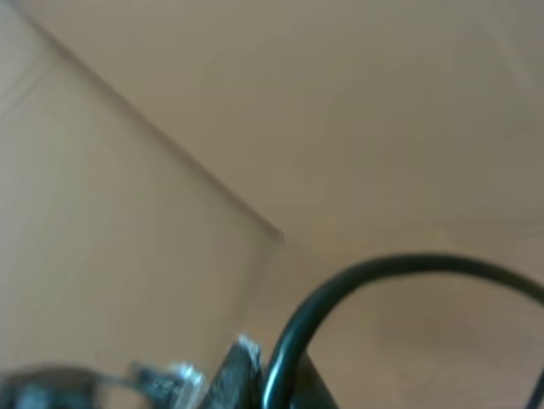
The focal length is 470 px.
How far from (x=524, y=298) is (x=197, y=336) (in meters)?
0.684

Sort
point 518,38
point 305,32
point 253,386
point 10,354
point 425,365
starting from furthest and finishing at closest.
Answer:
1. point 10,354
2. point 425,365
3. point 305,32
4. point 518,38
5. point 253,386

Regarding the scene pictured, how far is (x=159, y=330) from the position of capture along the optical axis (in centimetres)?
101.4

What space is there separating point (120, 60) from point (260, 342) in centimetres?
61.8

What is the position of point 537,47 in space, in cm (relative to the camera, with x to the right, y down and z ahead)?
(27.4, -16.2, 47.6)

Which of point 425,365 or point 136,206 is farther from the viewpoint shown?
point 136,206

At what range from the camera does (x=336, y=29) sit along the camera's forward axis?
22.06 inches

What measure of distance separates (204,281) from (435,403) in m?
0.588

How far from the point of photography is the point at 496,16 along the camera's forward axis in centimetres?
46.4

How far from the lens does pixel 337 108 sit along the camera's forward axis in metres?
0.682

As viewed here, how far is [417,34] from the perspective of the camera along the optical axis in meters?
0.520

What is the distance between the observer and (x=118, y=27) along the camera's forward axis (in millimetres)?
728

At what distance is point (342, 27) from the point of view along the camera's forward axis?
55.4 centimetres

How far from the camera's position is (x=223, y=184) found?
1.121 m

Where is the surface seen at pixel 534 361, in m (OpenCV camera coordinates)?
(0.331, 0.197, 0.590)

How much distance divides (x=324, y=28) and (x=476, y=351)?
48.0cm

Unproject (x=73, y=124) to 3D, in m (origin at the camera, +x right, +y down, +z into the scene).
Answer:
(-0.390, -0.157, 0.933)

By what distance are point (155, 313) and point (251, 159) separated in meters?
0.390

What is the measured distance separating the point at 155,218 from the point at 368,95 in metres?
0.577

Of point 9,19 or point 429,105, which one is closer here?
point 429,105

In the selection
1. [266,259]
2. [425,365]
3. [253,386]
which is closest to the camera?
[253,386]

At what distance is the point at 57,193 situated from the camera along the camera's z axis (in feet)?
2.982

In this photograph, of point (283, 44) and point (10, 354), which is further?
point (10, 354)
